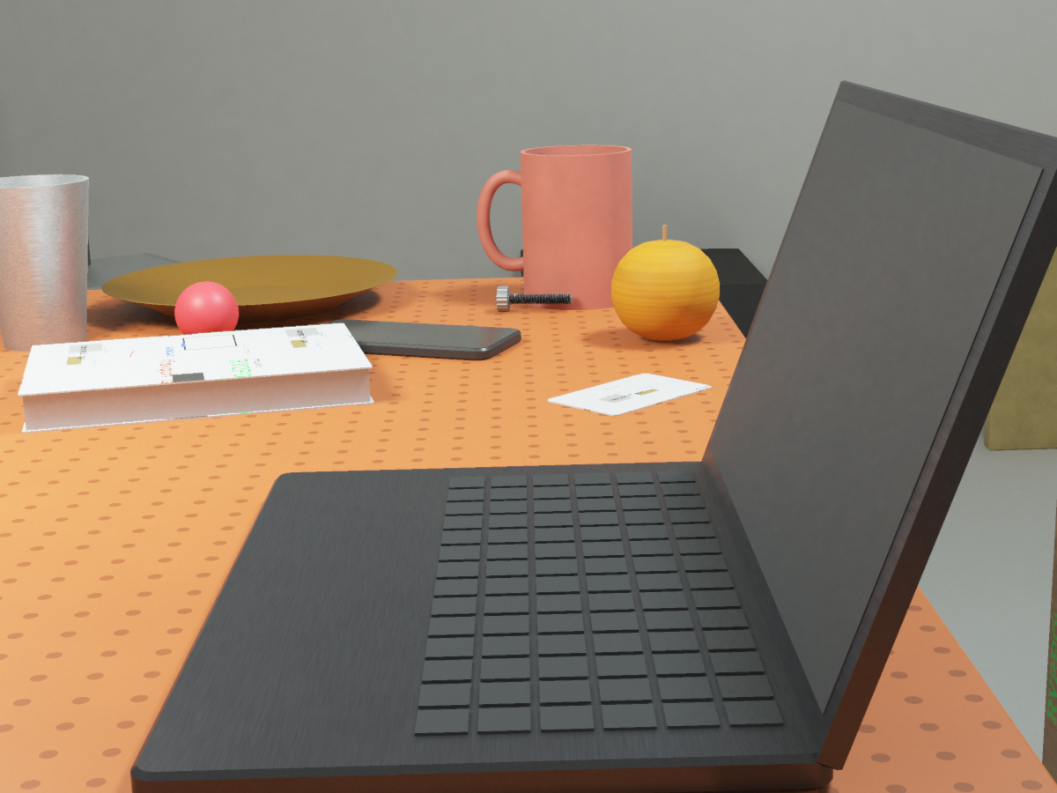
Operator: closer one? the laptop at x=651, y=566 / the cup at x=43, y=260
Robot: the laptop
Operator: closer one? the bolt at x=528, y=299 / the card at x=629, y=394
Robot: the card
Operator: closer one? point x=320, y=501 / point x=26, y=242
Robot: point x=320, y=501
Operator: closer one? point x=45, y=196 / point x=345, y=459
Robot: point x=345, y=459
Operator: closer one? point x=620, y=588 / point x=277, y=734
Robot: point x=277, y=734
Operator: What's the distance from my viewpoint to point x=175, y=685? A rough figure will do.
Robot: ~52 centimeters
Operator: Could you tell me how far apart the cup at x=43, y=260 and the laptop at x=651, y=566 really are? A rough figure will do.
Robot: ~61 centimeters
Operator: dist the card at x=629, y=394 to the bolt at x=528, y=299? A rough figure will do.
Robot: ~26 centimeters
